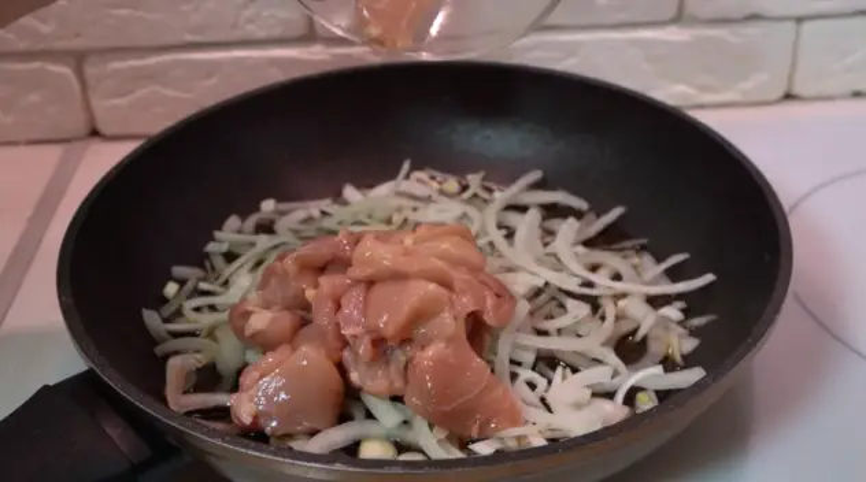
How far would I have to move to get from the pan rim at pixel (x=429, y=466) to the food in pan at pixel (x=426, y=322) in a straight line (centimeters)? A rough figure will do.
9 centimeters
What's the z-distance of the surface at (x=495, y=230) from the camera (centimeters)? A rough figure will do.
72 centimeters
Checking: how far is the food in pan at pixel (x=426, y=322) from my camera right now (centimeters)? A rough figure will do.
60 centimeters
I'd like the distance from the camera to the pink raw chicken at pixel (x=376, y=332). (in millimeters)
599 millimeters
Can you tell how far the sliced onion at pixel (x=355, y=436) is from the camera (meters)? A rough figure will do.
0.61 meters
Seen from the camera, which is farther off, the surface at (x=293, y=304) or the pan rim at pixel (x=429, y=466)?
the surface at (x=293, y=304)
